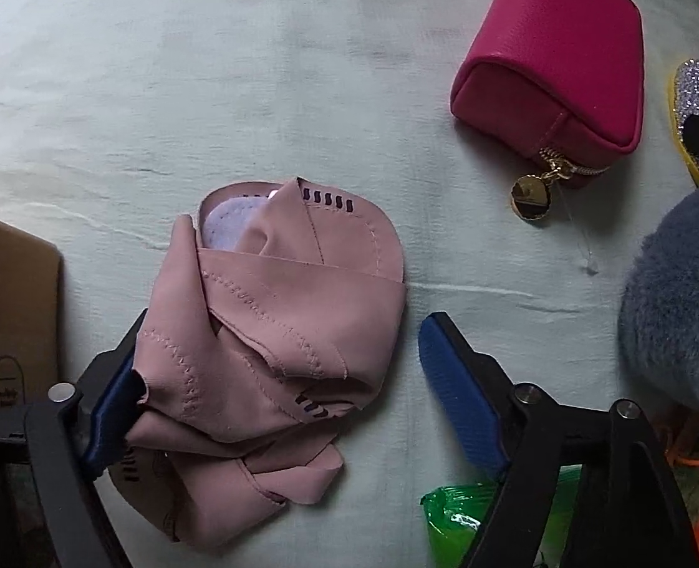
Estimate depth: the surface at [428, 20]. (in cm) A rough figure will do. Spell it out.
Twelve centimetres

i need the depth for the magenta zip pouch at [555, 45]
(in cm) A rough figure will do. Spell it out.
Eight centimetres

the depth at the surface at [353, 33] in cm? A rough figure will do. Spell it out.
Eleven centimetres

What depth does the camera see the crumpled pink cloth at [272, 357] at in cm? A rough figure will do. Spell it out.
Nine centimetres

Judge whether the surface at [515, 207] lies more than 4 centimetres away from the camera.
Yes

